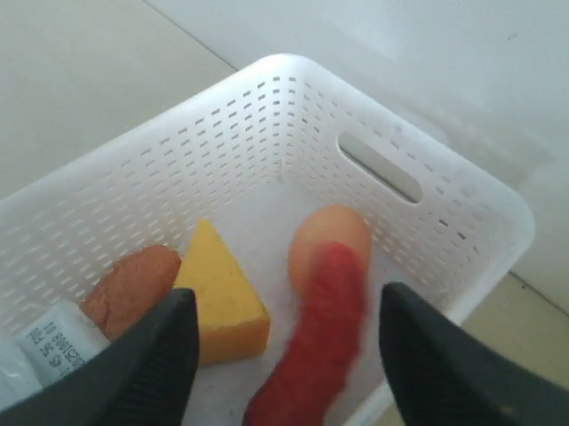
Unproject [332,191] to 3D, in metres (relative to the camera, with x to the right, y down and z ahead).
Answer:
(0.030, -0.003, 0.265)

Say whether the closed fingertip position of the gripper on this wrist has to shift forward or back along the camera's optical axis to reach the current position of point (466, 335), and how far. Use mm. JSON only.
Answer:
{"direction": "back", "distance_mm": 29}

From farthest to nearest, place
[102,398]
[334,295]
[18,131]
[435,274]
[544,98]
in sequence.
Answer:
1. [18,131]
2. [435,274]
3. [334,295]
4. [544,98]
5. [102,398]

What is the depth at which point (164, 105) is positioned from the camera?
339 mm

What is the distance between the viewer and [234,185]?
0.27 meters

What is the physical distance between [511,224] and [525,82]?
0.199 ft

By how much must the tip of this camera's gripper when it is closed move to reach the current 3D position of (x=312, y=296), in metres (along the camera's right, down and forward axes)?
(0.013, 0.016, 0.094)

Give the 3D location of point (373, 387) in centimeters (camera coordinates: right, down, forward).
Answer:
(4.4, 9.3, 21.4)

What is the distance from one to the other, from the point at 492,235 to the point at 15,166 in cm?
29.7

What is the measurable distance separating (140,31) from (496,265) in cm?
36.0

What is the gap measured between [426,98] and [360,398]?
154 mm

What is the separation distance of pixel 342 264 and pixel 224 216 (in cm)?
8.8

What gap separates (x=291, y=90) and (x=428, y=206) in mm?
95

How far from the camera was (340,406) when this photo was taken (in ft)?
0.69

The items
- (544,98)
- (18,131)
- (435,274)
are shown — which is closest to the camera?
(544,98)

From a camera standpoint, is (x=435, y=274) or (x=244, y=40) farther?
(x=244, y=40)

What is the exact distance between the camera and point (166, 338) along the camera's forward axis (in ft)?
0.34

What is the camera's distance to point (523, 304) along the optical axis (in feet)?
0.79

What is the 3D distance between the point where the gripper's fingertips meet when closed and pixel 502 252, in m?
0.09

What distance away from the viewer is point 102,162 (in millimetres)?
189

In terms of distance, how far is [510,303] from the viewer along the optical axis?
24.2 centimetres

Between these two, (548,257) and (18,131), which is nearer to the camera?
(548,257)

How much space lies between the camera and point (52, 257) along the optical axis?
0.661 feet

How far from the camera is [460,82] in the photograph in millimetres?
208

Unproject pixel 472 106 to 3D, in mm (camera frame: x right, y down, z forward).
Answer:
(90, -43, 210)

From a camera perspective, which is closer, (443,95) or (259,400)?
(259,400)

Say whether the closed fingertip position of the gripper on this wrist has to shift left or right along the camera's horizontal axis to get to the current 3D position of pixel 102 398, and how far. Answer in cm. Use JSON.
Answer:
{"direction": "left", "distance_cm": 3.6}
